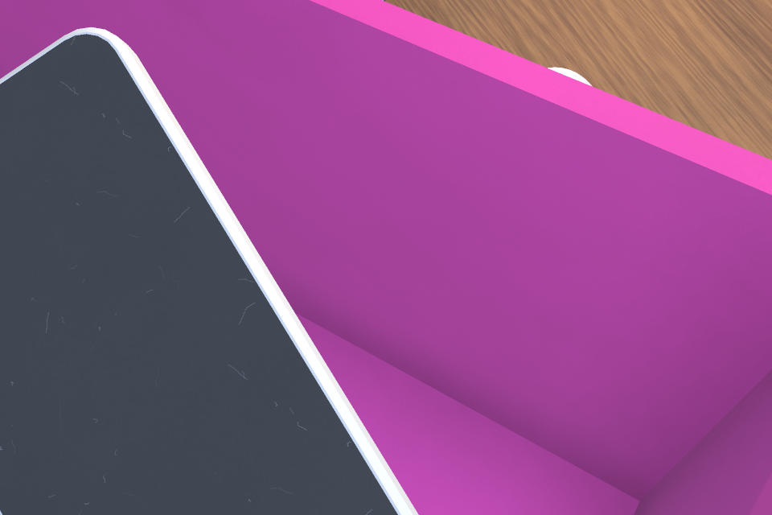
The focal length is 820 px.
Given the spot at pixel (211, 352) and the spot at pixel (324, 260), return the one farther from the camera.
the spot at pixel (324, 260)
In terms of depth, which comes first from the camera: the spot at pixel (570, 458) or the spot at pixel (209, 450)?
the spot at pixel (209, 450)
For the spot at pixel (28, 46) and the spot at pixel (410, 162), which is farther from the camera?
the spot at pixel (28, 46)
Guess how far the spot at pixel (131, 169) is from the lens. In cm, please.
15.9 centimetres
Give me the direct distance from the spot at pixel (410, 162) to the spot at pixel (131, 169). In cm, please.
6.6 centimetres
